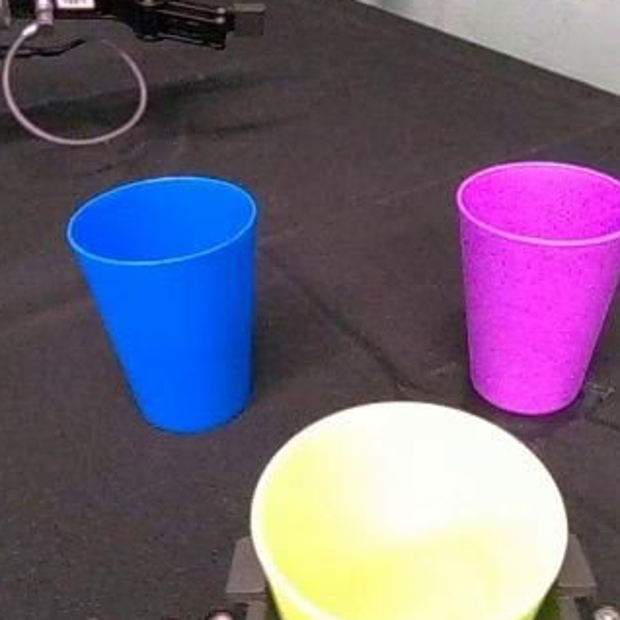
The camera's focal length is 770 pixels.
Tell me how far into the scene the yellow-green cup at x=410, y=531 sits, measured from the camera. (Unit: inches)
7.4 in
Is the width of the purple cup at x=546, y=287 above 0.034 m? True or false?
True
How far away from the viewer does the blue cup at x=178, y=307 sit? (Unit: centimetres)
25.1 cm
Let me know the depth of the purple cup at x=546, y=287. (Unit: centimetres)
25.6 cm
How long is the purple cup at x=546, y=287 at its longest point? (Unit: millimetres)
97 mm
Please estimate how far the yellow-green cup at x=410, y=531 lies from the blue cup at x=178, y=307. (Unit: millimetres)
111 mm
